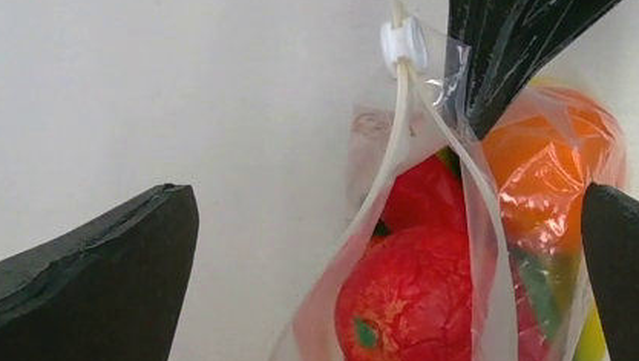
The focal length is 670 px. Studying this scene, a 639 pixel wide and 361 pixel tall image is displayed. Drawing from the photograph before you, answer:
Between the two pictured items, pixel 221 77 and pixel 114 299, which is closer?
pixel 114 299

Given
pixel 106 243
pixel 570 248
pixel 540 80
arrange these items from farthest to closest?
pixel 540 80, pixel 570 248, pixel 106 243

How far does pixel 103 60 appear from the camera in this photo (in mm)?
495

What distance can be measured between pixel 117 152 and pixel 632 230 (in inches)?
16.73

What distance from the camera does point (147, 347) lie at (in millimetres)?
128

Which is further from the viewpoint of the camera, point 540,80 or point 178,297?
point 540,80

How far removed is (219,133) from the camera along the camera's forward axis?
464mm

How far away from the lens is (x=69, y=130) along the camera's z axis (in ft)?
1.646

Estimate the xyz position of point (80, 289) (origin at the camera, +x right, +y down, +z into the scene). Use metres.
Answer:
(-0.034, 0.015, 0.101)

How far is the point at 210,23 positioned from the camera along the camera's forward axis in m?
0.469

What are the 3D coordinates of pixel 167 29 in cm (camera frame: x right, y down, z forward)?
(-10.7, -10.8, 47.9)

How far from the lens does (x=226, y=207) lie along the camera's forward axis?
0.461 m

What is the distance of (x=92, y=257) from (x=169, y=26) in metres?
0.400

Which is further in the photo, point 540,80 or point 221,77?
point 221,77

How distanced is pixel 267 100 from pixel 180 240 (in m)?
0.317

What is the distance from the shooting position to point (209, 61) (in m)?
0.468

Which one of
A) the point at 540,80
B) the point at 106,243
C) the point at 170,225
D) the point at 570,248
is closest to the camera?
the point at 106,243

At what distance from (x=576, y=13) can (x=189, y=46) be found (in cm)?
33.6

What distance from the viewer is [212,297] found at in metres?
0.462

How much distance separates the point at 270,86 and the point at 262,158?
4.9cm

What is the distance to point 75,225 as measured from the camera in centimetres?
49.8

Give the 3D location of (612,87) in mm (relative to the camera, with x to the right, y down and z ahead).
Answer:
(177, -56, 383)

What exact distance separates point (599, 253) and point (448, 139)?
5.7 centimetres
